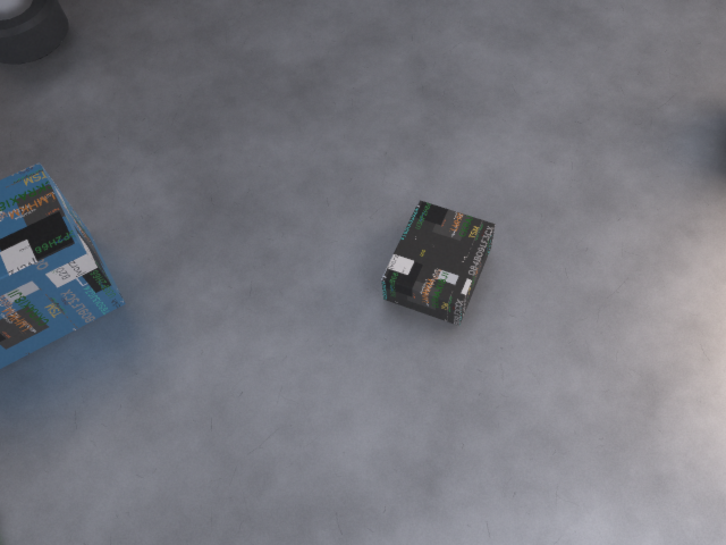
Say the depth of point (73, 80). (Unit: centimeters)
The range from the camera to point (73, 80) is 59.8 centimeters.
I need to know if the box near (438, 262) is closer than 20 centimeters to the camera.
No.
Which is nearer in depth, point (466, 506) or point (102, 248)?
Of point (466, 506) and point (102, 248), the camera is closer to point (466, 506).
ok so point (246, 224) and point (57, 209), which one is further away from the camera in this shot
Of point (246, 224) and point (57, 209), the more remote from the camera is point (246, 224).
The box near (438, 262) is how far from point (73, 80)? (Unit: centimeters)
A straight line from point (73, 80) to the box near (438, 262) would be 34.8 centimeters long.
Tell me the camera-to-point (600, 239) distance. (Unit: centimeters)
The range from the camera to point (600, 239) is 48.8 centimeters.
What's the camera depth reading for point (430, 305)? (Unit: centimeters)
Looking through the camera, point (430, 305) is about 45.6 centimeters away.
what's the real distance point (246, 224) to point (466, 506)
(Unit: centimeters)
The real-world distance between point (246, 224) and point (466, 506) is approximately 24.3 centimeters.
